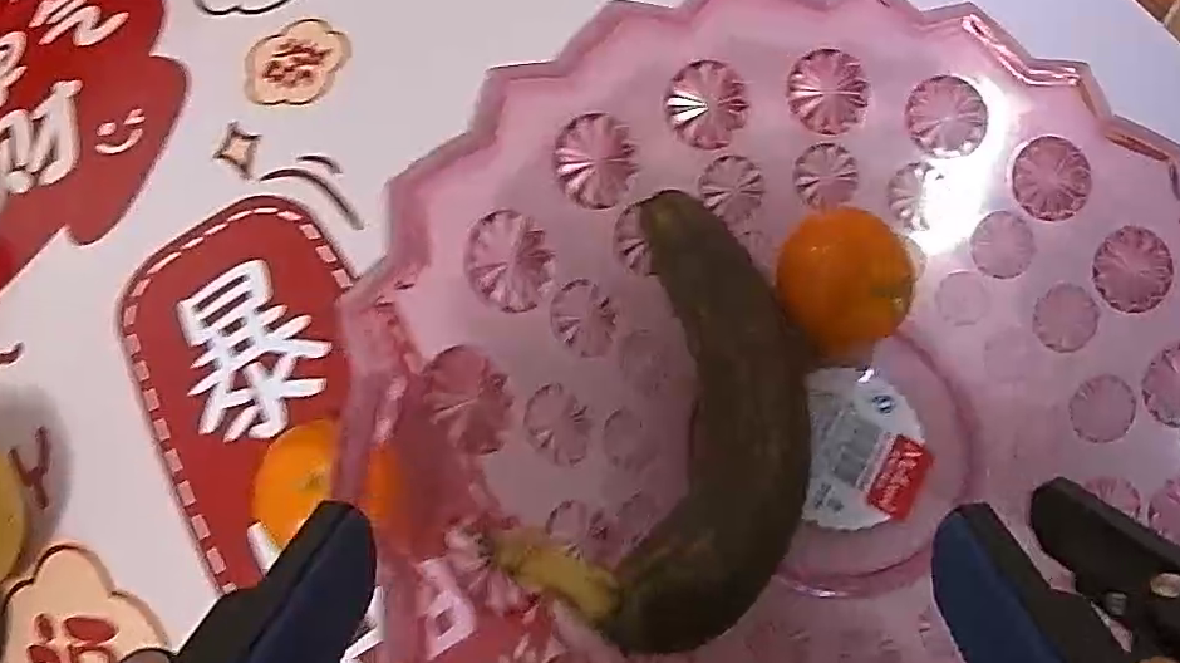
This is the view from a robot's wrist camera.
<question>Is the orange at (845,278) closer to the left or right edge of the photo?</question>
<answer>right</answer>
<question>Looking from the bottom of the picture upward, is the dark banana at (726,447) seen earlier than the orange at (845,278)?</question>
<answer>yes</answer>
